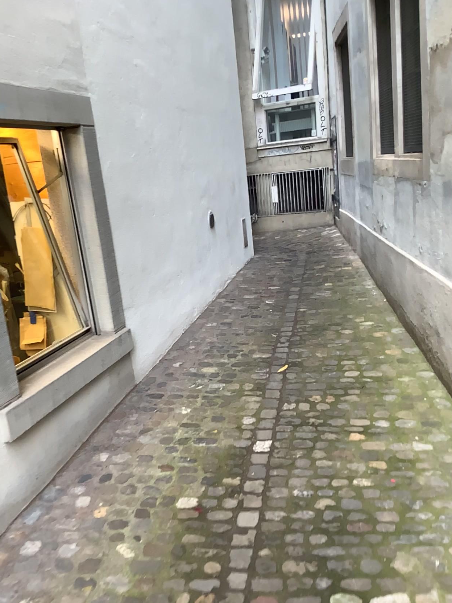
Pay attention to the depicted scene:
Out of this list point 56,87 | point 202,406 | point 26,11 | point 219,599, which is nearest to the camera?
point 219,599

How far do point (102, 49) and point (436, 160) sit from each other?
1948 mm

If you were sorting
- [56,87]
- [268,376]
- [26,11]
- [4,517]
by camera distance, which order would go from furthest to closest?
[268,376]
[56,87]
[26,11]
[4,517]

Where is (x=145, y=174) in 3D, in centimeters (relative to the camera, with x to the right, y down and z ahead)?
(-54, -84, 387)

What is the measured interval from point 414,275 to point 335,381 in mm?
802

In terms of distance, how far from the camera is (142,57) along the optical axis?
3933mm

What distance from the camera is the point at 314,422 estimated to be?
9.67 ft

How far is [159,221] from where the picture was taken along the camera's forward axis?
4.09 m

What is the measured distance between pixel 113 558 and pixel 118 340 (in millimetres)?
1390

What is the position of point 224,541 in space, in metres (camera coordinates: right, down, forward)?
(-0.01, 0.91, 2.19)

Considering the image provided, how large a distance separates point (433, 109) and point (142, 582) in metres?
2.42

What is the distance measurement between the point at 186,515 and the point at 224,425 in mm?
713

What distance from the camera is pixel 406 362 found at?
3470 millimetres

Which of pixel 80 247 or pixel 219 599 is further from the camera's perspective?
pixel 80 247

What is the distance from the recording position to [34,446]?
2.58 m

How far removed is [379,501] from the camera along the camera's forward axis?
2.31 meters

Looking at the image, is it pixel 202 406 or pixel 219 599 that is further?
pixel 202 406

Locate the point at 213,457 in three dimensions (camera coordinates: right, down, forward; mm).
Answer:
(-58, 739, 2731)

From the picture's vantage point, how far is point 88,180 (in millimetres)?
3219

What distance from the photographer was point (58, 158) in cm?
322

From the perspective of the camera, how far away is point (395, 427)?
280 cm

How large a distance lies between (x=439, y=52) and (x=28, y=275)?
2.24m

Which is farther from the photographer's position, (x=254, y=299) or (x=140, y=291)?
(x=254, y=299)
